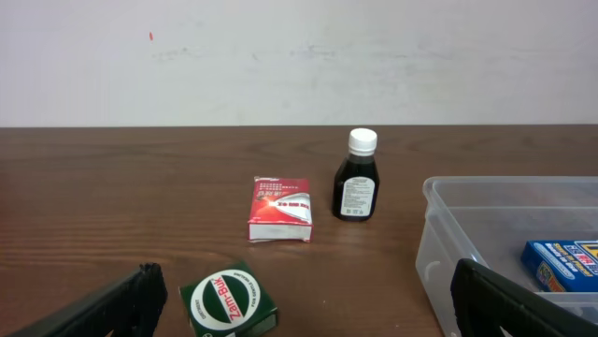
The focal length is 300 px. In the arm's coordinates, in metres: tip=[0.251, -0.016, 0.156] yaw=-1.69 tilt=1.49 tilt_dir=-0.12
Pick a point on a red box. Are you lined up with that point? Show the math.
Red box: pixel (281, 205)
Going straight down, the gripper lands: below the image
Error right in the image ≈ -0.016 m
Error up in the image ≈ 0.211 m
Image right, in the arm's axes = (cos(yaw), sin(yaw)) = (cos(-1.69), sin(-1.69)) = (-0.119, -0.993)
Image up, in the arm's axes = (-sin(yaw), cos(yaw)) = (0.993, -0.119)
Move = error right × image right + error up × image up = -0.016 × (-0.119, -0.993) + 0.211 × (0.993, -0.119) = (0.211, -0.009) m
Target = tip + move = (0.251, -0.016) + (0.211, -0.009) = (0.462, -0.025) m
Length of the move = √(0.211² + (-0.009)²) = 0.211 m
Lined up (within 0.02 m)? 0.211 ≥ 0.02, so no
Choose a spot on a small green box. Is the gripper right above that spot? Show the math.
Small green box: pixel (229, 304)
Going straight down, the gripper lands: below the image
Error right in the image ≈ -0.050 m
Error up in the image ≈ 0.089 m
Image right, in the arm's axes = (cos(yaw), sin(yaw)) = (cos(-1.69), sin(-1.69)) = (-0.119, -0.993)
Image up, in the arm's axes = (-sin(yaw), cos(yaw)) = (0.993, -0.119)
Move = error right × image right + error up × image up = -0.050 × (-0.119, -0.993) + 0.089 × (0.993, -0.119) = (0.094, 0.039) m
Target = tip + move = (0.251, -0.016) + (0.094, 0.039) = (0.345, 0.023) m
Length of the move = √(0.094² + 0.039²) = 0.102 m
Lined up (within 0.02 m)? 0.102 ≥ 0.02, so no
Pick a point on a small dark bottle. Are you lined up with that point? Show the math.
Small dark bottle: pixel (356, 178)
Going straight down, the gripper lands: below the image
Error right in the image ≈ 0.067 m
Error up in the image ≈ 0.225 m
Image right, in the arm's axes = (cos(yaw), sin(yaw)) = (cos(-1.69), sin(-1.69)) = (-0.119, -0.993)
Image up, in the arm's axes = (-sin(yaw), cos(yaw)) = (0.993, -0.119)
Move = error right × image right + error up × image up = 0.067 × (-0.119, -0.993) + 0.225 × (0.993, -0.119) = (0.215, -0.093) m
Target = tip + move = (0.251, -0.016) + (0.215, -0.093) = (0.466, -0.109) m
Length of the move = √(0.215² + (-0.093)²) = 0.234 m
Lined up (within 0.02 m)? 0.234 ≥ 0.02, so no
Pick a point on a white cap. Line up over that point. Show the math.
White cap: pixel (362, 136)
Going straight down, the gripper lands: below the image
Error right in the image ≈ 0.068 m
Error up in the image ≈ 0.235 m
Image right, in the arm's axes = (cos(yaw), sin(yaw)) = (cos(-1.69), sin(-1.69)) = (-0.119, -0.993)
Image up, in the arm's axes = (-sin(yaw), cos(yaw)) = (0.993, -0.119)
Move = error right × image right + error up × image up = 0.068 × (-0.119, -0.993) + 0.235 × (0.993, -0.119) = (0.225, -0.095) m
Target = tip + move = (0.251, -0.016) + (0.225, -0.095) = (0.476, -0.111) m
Length of the move = √(0.225² + (-0.095)²) = 0.244 m
Lined up to begin with (within 0.02 m)? 0.244 ≥ 0.02, so no
